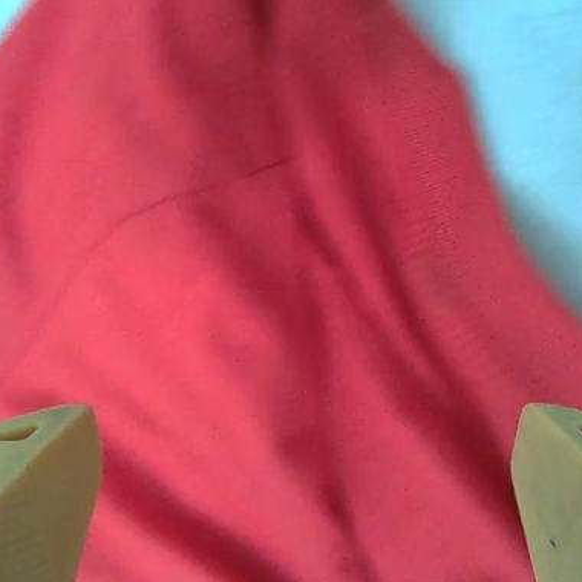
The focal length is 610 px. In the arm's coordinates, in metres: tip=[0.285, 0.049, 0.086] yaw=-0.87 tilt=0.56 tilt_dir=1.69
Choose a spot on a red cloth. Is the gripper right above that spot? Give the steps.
Red cloth: pixel (205, 215)
Where the gripper would land: (435, 306)
Offset right in the image ≈ -0.065 m
Offset up in the image ≈ 0.019 m
Image right, in the arm's axes = (cos(yaw), sin(yaw)) = (cos(-0.87), sin(-0.87)) = (0.645, -0.764)
Image up, in the arm's axes = (-sin(yaw), cos(yaw)) = (0.764, 0.645)
Move = offset right * image right + offset up * image up = -0.065 * (0.645, -0.764) + 0.019 * (0.764, 0.645) = (-0.027, 0.062) m
New position = tip + move = (0.285, 0.049) + (-0.027, 0.062) = (0.258, 0.111) m
Distance to move = sqrt((-0.027)^2 + 0.062^2) = 0.068 m
Lined up (within 0.02 m)? 0.068 >= 0.02, so no
